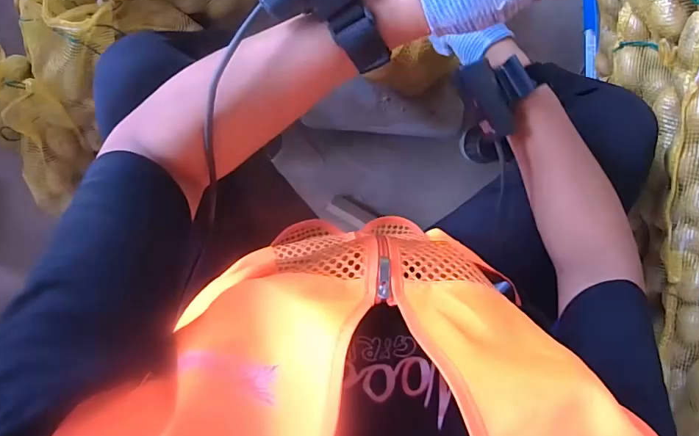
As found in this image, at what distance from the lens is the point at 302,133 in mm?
851

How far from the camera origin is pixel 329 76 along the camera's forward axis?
273 mm

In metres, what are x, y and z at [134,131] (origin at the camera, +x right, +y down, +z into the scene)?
(-0.147, -0.056, 0.282)

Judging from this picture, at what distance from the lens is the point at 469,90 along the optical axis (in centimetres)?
35.7

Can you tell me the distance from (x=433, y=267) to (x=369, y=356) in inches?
3.23

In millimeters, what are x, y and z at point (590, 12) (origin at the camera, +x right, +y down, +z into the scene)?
(473, -361, 707)

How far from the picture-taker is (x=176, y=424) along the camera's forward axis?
17.6 centimetres

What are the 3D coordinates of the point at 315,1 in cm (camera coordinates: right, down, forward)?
(-1.8, -12.3, 23.6)

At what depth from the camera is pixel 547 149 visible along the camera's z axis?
367 mm

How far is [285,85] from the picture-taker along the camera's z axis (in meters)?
0.27

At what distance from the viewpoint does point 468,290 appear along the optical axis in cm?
31.0

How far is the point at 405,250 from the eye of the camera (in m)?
0.34

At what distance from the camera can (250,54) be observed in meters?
0.26
